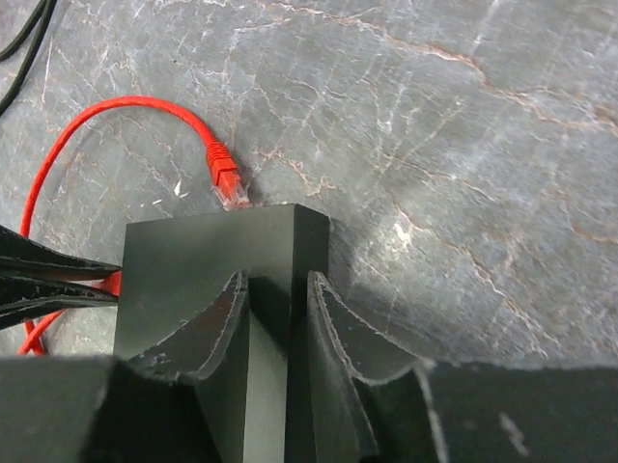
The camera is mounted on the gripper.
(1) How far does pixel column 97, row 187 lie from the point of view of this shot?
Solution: 26.5 centimeters
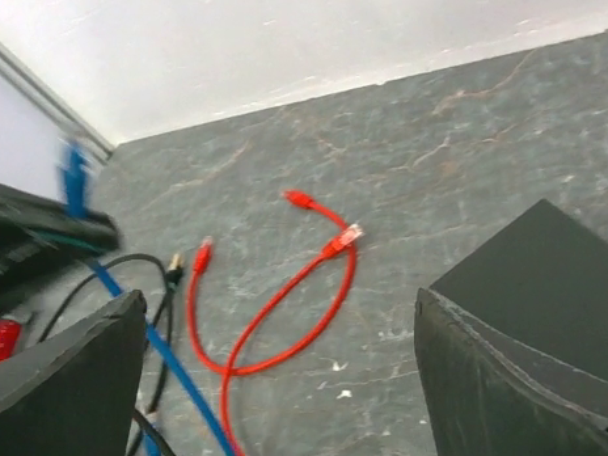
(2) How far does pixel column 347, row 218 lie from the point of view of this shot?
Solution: 52.6 centimeters
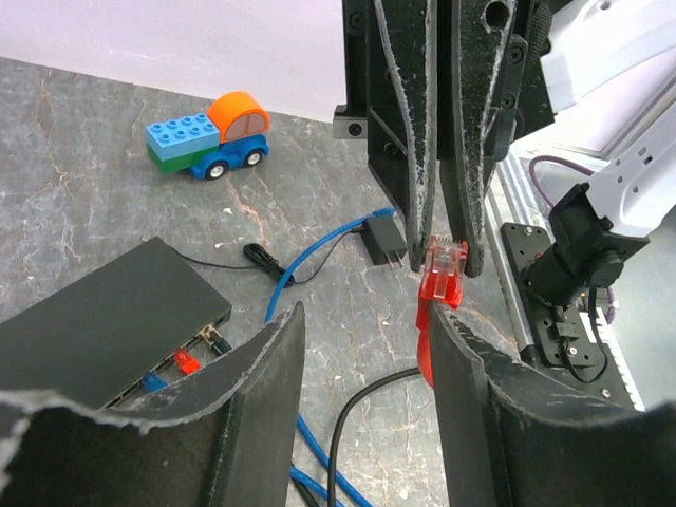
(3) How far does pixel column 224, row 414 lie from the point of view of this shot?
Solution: 6.7 centimeters
